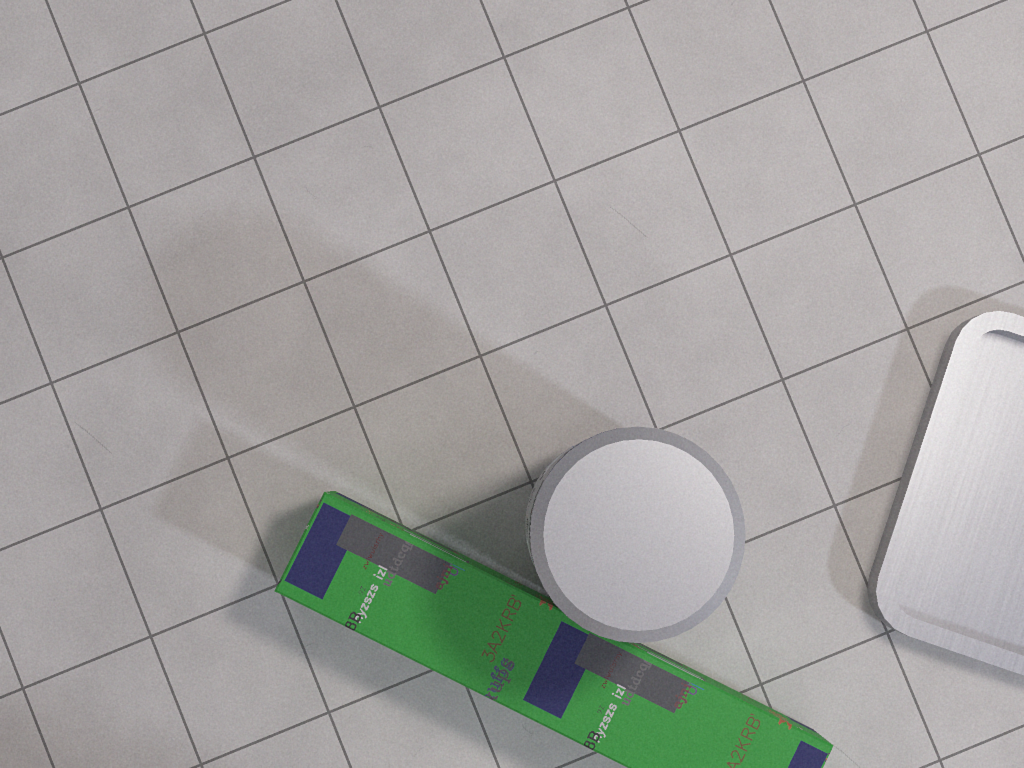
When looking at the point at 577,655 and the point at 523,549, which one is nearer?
the point at 577,655

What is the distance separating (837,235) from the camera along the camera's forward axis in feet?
2.196

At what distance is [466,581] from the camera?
618 millimetres

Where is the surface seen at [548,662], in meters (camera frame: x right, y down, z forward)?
(0.013, 0.096, 0.617)

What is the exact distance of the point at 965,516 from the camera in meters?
0.661

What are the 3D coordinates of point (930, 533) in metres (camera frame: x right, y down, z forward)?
(0.155, 0.055, 0.660)

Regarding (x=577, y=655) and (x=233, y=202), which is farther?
(x=233, y=202)

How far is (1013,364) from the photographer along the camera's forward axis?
2.179 ft

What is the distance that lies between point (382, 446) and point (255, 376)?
5.4cm

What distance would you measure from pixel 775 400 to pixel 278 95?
0.219m

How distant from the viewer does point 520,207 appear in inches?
26.35

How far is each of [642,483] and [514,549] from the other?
5.13 inches

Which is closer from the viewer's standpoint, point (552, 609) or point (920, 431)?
point (552, 609)

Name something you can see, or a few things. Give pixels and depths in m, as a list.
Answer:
- can (635, 534): 0.541 m

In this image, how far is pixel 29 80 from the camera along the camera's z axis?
0.671 meters

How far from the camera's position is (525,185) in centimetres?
67.0

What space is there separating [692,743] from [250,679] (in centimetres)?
16.6

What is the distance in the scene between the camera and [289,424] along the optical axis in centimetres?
66.4
